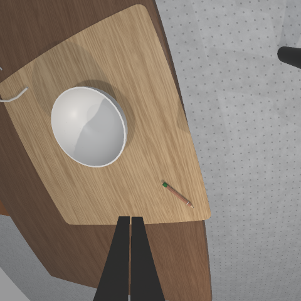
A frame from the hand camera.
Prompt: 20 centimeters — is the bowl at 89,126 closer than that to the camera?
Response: no

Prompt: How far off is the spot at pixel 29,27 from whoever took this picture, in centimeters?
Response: 40.9 centimeters

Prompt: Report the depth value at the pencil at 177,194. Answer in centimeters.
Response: 48.4 centimeters

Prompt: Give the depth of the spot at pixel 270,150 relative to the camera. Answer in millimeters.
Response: 1313 millimeters

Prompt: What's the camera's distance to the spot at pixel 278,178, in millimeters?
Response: 1377 millimeters

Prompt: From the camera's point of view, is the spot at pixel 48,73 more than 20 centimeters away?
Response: yes

